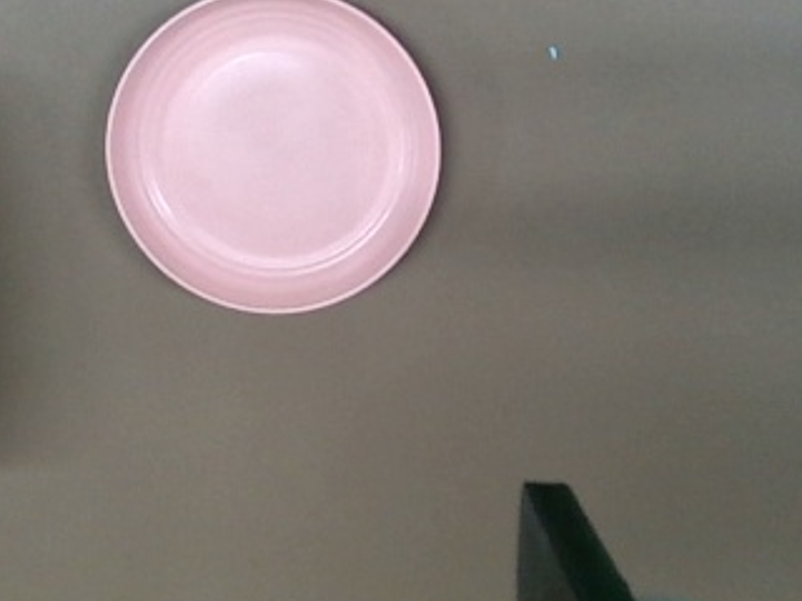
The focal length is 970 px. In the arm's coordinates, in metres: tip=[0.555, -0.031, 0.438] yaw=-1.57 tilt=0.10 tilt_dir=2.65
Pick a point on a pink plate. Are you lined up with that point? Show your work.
Pink plate: pixel (271, 146)
Going straight down, the gripper lands at: (312, 145)
Gap right in the picture ~ -0.026 m
Gap up in the picture ~ 0.000 m
Picture right, in the arm's axes = (cos(yaw), sin(yaw)) = (cos(-1.57), sin(-1.57)) = (0.001, -1.000)
Picture up, in the arm's axes = (-sin(yaw), cos(yaw)) = (1.000, 0.001)
Move = gap right * picture right + gap up * picture up = -0.026 * (0.001, -1.000) + 0.000 * (1.000, 0.001) = (0.000, 0.026) m
New position = tip + move = (0.555, -0.031) + (0.000, 0.026) = (0.555, -0.005) m
Length of the move = sqrt(0.000**2 + 0.026**2) = 0.026 m
Lined up (within 0.02 m)? 0.026 >= 0.02, so no
